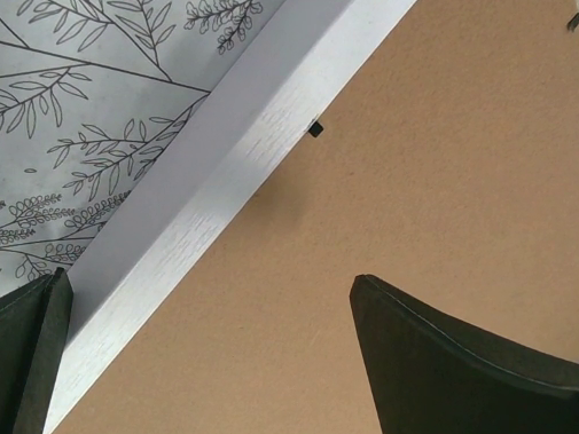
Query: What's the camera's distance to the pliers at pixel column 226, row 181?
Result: not in frame
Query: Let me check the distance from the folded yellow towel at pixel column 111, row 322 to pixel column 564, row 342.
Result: not in the image
